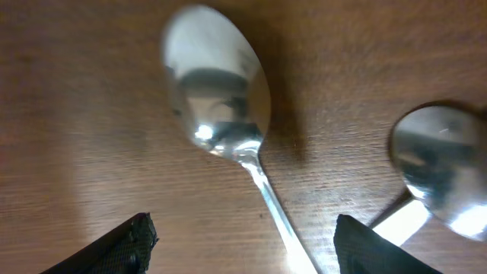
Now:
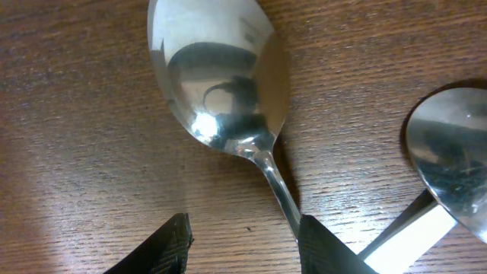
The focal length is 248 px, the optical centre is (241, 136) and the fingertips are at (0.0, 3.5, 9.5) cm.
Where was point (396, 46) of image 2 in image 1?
[385, 72]
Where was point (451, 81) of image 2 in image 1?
[430, 101]
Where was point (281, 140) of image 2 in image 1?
[291, 143]
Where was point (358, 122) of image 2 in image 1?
[354, 131]
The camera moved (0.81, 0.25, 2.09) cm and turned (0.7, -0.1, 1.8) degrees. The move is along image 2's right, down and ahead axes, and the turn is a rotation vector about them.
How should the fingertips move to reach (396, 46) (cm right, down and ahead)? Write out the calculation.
In image 1: (385, 72)
Lens distortion: small
With the camera's turn undone = (385, 72) rotated by (-0.7, 0.1, -1.8) degrees = (383, 71)
Parallax in y = 71 − 46 = 25 px
Pixels from centre = 71 − 136 = -65 px
Depth = (focal length × move down − pixels from centre × move ahead) ÷ parallax = (248 × 0.25 − (-65) × 2.09) ÷ 25 = (62 − (-135.85)) ÷ 25 = 197.85 ÷ 25 = 7.9 cm
Right of the camera = (x − centre x) × depth ÷ focal length = (396 − 241) × 7.9 ÷ 248 = 4.9 cm
Down from the camera = (y − centre y) × depth ÷ focal length = (46 − 136) × 7.9 ÷ 248 = -2.9 cm
From the fingertips = (right, down, depth) − fingertips = (4.9, -2.9, 7.9) − (0.0, 3.5, 9.5) = (4.9, -6.4, -1.6) cm
Between the fingers? no
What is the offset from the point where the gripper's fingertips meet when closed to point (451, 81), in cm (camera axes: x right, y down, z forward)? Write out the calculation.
In image 1: (430, 101)
Lens distortion: small
With the camera's turn undone = (430, 101) rotated by (-0.7, 0.1, -1.8) degrees = (429, 98)
Parallax in x = 429 − 451 = -22 px
Pixels from centre = 429 − 241 = 188 px
Depth = (focal length × move right − pixels from centre × move ahead) ÷ parallax = (248 × 0.81 − 188 × 2.09) ÷ (-22) = (200.88 − 392.92) ÷ (-22) = -192.04 ÷ (-22) = 8.7 cm
Right of the camera = (x − centre x) × depth ÷ focal length = (451 − 241) × 8.7 ÷ 248 = 7.4 cm
Down from the camera = (y − centre y) × depth ÷ focal length = (81 − 136) × 8.7 ÷ 248 = -1.9 cm
From the fingertips = (right, down, depth) − fingertips = (7.4, -1.9, 8.7) − (0.0, 3.5, 9.5) = (7.4, -5.4, -0.8) cm
Between the fingers? no
